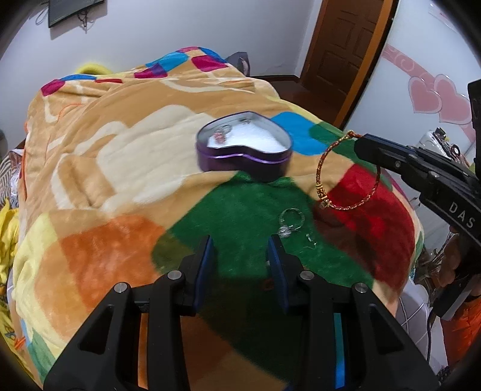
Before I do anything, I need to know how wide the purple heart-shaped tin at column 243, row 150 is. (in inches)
3.9 inches.
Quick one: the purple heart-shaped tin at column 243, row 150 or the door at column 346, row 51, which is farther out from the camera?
The door.
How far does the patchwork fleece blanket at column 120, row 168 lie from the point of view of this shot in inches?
7.2 inches.
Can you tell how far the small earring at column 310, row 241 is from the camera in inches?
6.0 inches.
